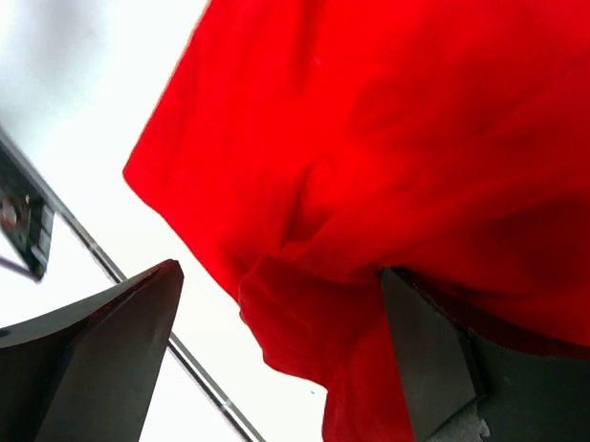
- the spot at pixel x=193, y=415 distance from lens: 27.1 centimetres.
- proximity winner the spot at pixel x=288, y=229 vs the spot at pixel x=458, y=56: The spot at pixel x=458, y=56.
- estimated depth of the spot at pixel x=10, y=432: 6.4 centimetres.
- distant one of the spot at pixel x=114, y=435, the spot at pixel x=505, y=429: The spot at pixel x=114, y=435.
